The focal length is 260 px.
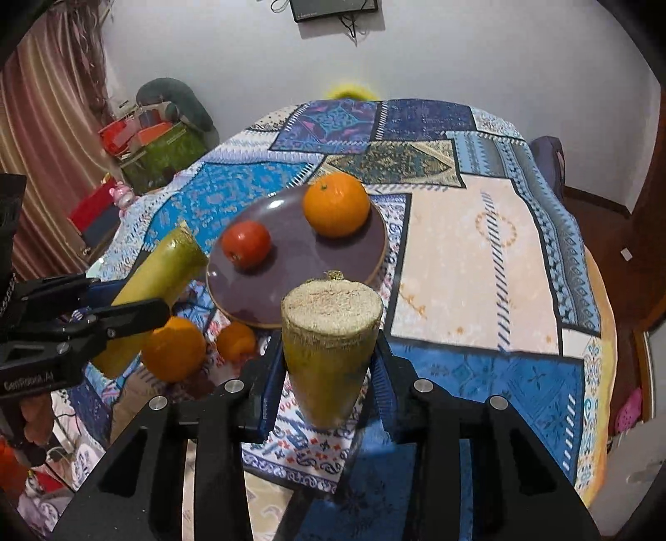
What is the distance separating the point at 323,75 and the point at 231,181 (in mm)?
1061

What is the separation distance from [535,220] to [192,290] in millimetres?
429

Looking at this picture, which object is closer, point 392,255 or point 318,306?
point 318,306

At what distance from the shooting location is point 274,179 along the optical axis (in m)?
0.406

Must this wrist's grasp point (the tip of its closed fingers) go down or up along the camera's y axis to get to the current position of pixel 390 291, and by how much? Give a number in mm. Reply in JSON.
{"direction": "up", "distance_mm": 22}

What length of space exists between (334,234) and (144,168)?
5.111ft

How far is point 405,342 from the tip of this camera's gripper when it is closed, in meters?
0.094

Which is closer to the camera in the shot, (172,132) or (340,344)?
(340,344)

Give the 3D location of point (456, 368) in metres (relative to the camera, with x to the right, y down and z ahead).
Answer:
(0.102, 0.072, 0.173)

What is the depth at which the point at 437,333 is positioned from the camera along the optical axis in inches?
7.65

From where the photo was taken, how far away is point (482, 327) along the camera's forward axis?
18.7 centimetres

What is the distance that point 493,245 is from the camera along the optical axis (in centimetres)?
23.2

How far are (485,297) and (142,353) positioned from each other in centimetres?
31.0

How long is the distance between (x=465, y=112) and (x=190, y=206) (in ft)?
1.903

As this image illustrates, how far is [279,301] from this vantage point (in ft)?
0.779

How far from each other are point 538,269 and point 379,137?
39.4 centimetres

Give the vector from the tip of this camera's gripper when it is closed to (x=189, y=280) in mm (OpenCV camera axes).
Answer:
(-84, -34, 13)

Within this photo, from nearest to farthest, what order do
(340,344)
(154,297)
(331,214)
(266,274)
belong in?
(340,344) → (154,297) → (331,214) → (266,274)

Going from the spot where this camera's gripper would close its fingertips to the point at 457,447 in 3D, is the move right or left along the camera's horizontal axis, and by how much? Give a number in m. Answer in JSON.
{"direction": "right", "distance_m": 0.034}

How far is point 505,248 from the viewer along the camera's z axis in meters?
0.228

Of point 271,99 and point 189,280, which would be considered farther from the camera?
point 271,99

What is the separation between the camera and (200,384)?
195 millimetres

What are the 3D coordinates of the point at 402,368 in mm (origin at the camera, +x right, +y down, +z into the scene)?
(29, 34, 88)

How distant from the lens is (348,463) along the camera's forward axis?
14.6 cm

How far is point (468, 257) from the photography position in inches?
9.07

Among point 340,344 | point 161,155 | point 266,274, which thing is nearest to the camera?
point 340,344

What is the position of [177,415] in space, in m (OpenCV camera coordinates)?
(-0.048, 0.045, 0.065)
